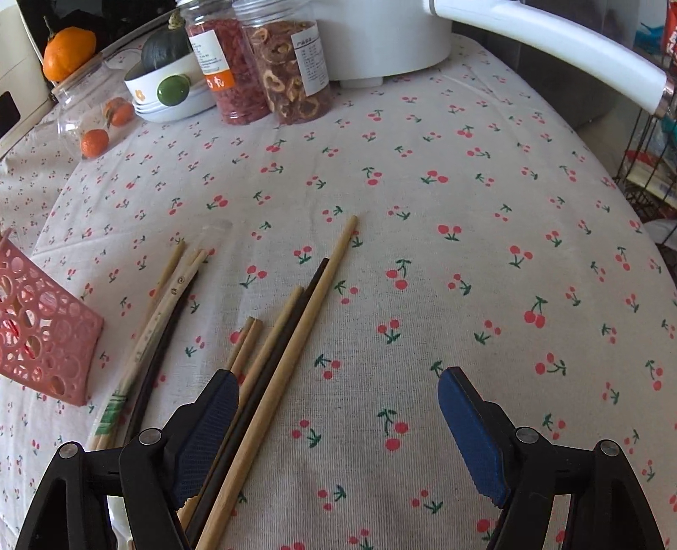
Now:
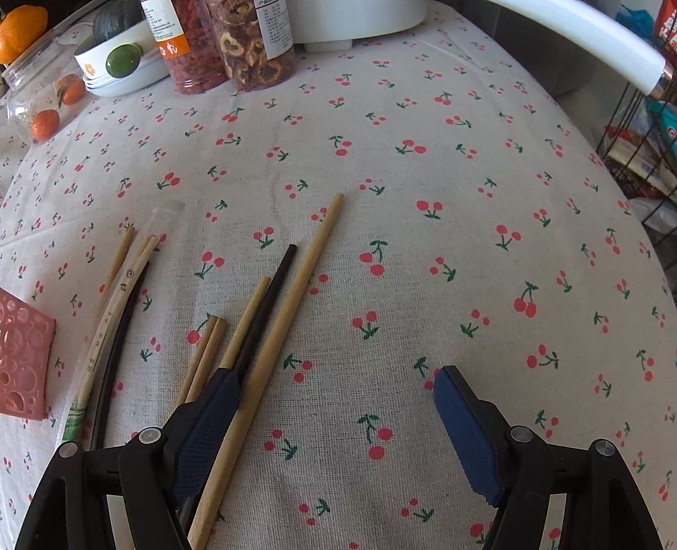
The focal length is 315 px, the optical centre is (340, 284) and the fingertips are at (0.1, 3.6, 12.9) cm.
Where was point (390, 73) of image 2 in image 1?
[418, 109]
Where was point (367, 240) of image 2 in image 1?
[393, 259]
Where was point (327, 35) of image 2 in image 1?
[360, 73]
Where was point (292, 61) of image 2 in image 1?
[328, 97]
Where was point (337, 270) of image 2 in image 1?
[366, 284]
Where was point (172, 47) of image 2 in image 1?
[219, 81]
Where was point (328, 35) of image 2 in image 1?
[361, 73]
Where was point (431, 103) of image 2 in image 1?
[454, 136]
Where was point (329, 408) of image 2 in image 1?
[353, 403]
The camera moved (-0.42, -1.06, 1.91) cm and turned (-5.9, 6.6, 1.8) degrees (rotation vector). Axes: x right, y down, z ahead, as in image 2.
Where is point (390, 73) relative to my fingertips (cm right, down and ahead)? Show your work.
In image 1: (418, 109)
Lens distortion: too large to triangulate
Estimated depth ≈ 20.2 cm
Right of the camera ≈ 3.9 cm
Down from the camera ≈ -16.4 cm
From the fingertips = (right, down, depth) - fingertips = (3.9, -16.4, 20.2) - (0.1, 3.6, 12.9) = (3.8, -20.0, 7.3) cm
Between the fingers? no
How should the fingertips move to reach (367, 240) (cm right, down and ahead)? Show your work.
In image 1: (393, 259)
Lens distortion: small
Without the rotation = (393, 259) rotated by (5.9, -6.6, -1.8) degrees = (355, 225)
Disparity in y = 225 - 240 = -15 px
Pixels from centre = 225 - 284 = -59 px
Depth = (focal length · move down - pixels from centre · move ahead) / disparity = (315 · (-1.06) - (-59) · 1.91) / (-15) = (-333.9 - (-112.69)) / (-15) = -221.21 / (-15) = 14.7 cm
Right of the camera = (x - centre x) · depth / focal length = (367 - 340) · 14.7 / 315 = 1.3 cm
Down from the camera = (y - centre y) · depth / focal length = (240 - 284) · 14.7 / 315 = -2.1 cm
From the fingertips = (right, down, depth) - fingertips = (1.3, -2.1, 14.7) - (0.1, 3.6, 12.9) = (1.2, -5.7, 1.8) cm
Between the fingers? no
